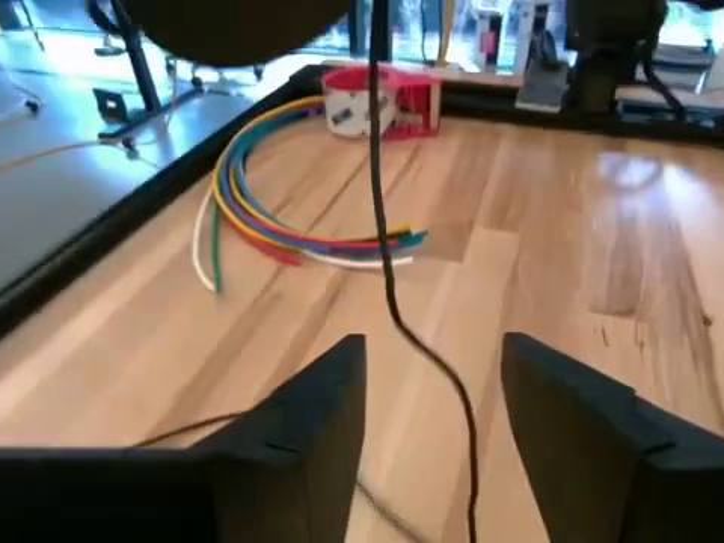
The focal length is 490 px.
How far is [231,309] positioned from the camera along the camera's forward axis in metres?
0.341

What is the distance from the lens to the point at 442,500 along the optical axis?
23.2 centimetres

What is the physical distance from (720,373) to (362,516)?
22.7 centimetres

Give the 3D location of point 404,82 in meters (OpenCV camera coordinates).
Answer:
(0.047, -0.207, 0.532)

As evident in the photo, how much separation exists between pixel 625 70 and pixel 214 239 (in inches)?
18.09

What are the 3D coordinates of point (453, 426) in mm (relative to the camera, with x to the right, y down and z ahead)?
(50, 84, 263)

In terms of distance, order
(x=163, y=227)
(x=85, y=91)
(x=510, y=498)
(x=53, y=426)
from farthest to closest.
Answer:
1. (x=85, y=91)
2. (x=163, y=227)
3. (x=53, y=426)
4. (x=510, y=498)

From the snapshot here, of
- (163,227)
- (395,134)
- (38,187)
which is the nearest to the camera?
(163,227)

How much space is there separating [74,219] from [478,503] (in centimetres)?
215.3

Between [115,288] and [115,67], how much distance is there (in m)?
3.698

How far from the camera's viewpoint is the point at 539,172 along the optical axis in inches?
18.86

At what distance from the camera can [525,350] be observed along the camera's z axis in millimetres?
91

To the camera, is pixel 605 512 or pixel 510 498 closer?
pixel 605 512

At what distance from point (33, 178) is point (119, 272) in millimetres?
2341

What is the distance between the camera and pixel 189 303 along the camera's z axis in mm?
348

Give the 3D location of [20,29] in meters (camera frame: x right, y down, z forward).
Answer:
(-2.819, -2.000, 4.104)

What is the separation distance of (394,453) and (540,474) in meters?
0.183

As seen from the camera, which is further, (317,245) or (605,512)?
(317,245)

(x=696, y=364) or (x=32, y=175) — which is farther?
(x=32, y=175)

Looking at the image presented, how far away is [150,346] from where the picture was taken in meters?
0.317

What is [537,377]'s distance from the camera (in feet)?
0.258

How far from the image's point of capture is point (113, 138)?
257.5 centimetres

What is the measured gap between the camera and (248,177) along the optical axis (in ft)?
1.603
